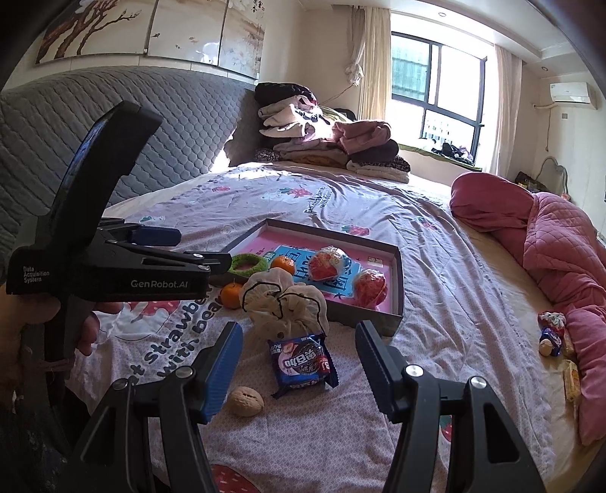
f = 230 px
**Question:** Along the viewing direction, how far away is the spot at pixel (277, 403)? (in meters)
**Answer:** 0.204 m

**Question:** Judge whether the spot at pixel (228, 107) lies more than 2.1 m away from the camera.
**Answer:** no

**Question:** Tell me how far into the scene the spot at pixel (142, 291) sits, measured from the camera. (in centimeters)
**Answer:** 9.9 cm

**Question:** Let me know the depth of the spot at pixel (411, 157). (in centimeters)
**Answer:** 244.8 cm

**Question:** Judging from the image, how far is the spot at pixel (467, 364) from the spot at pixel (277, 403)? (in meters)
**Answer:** 0.262 m

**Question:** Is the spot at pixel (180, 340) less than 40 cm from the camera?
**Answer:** yes

